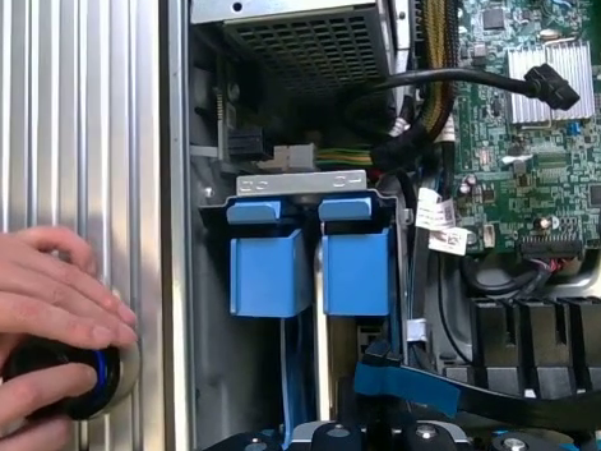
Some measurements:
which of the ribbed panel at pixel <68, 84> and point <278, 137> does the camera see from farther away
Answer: The ribbed panel at pixel <68, 84>, by depth.
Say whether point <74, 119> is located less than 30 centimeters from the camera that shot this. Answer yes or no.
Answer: No
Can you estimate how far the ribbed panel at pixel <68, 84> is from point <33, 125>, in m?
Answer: About 0.041 meters apart.
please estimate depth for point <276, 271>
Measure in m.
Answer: 0.169 meters from the camera.
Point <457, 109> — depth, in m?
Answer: The depth is 0.288 meters.
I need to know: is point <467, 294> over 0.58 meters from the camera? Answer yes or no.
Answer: No
